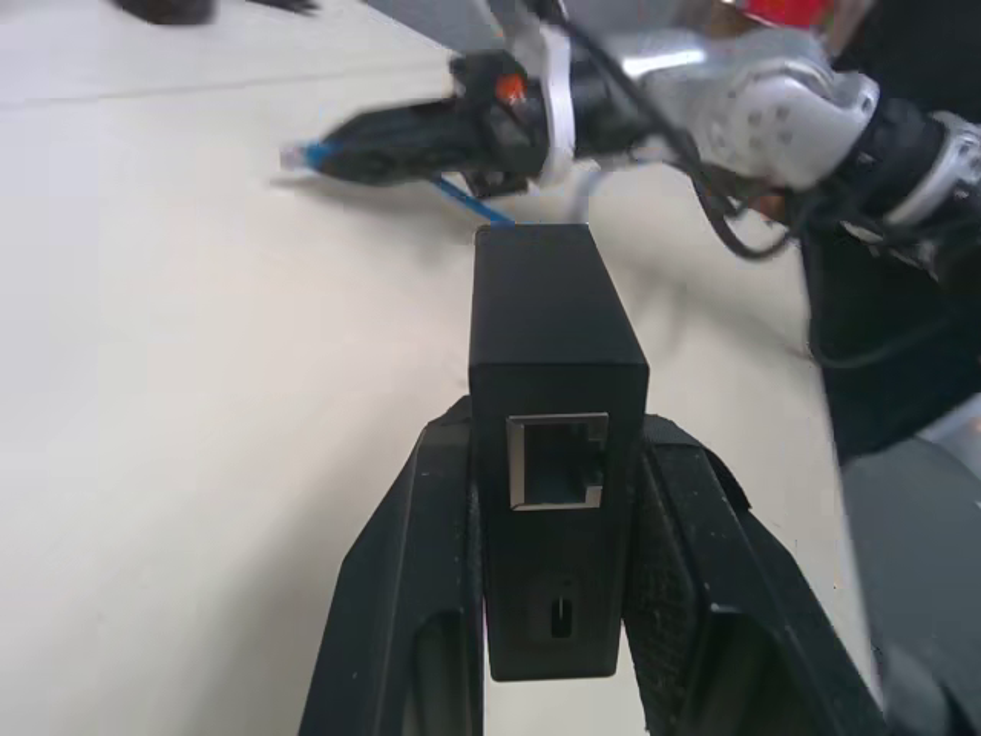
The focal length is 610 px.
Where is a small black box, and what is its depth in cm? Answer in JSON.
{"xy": [557, 359], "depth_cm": 6.9}
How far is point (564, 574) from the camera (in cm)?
7.9
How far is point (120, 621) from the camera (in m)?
0.139
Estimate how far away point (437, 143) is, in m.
0.280
